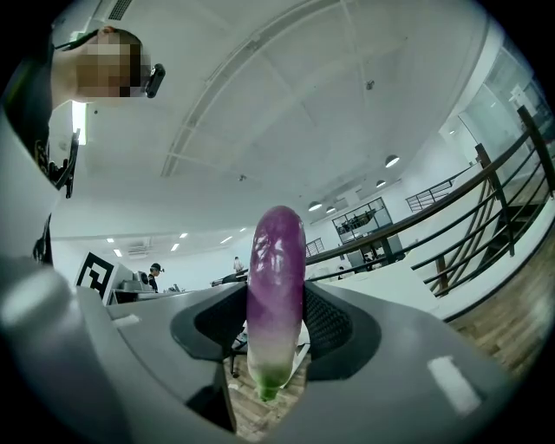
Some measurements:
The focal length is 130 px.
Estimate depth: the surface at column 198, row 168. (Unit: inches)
I'd say 110 inches.

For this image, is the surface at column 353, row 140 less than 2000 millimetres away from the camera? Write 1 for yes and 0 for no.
0

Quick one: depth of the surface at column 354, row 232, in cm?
The camera is 732 centimetres from the surface at column 354, row 232.

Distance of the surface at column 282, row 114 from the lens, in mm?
2291 millimetres from the camera.

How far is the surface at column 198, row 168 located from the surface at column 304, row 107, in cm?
285 centimetres

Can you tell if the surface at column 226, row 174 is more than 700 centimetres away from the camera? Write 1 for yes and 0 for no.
0

